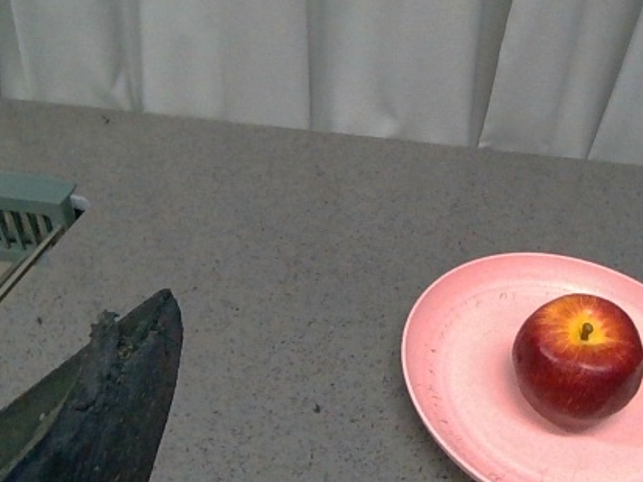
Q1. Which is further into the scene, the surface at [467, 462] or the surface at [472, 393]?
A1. The surface at [472, 393] is further away.

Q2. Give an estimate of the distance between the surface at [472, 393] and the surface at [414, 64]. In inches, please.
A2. Close to 15 inches.

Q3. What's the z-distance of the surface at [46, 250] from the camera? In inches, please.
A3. Its depth is about 25 inches.

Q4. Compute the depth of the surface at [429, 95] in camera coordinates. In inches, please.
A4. I'd say 27 inches.

